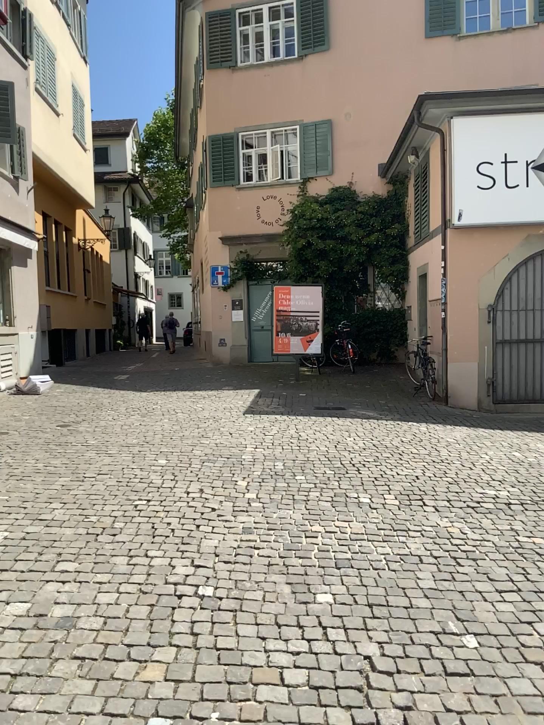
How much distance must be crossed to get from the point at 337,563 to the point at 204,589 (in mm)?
826

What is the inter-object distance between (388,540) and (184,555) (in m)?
1.31

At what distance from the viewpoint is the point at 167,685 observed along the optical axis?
232 cm

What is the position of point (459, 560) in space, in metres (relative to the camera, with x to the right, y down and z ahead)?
(1.10, 1.19, 3.58)

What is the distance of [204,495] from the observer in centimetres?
464

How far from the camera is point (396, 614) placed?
2.93 m

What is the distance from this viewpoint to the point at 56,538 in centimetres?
373

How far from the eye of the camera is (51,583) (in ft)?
10.3

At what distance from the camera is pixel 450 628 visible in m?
2.81

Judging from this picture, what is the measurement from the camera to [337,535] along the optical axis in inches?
156

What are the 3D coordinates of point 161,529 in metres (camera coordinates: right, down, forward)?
(-0.72, 1.10, 3.91)

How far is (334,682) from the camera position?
238 centimetres

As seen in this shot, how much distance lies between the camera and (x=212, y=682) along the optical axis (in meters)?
2.34

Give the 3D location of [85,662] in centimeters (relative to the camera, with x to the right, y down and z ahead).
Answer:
(-76, 123, 245)
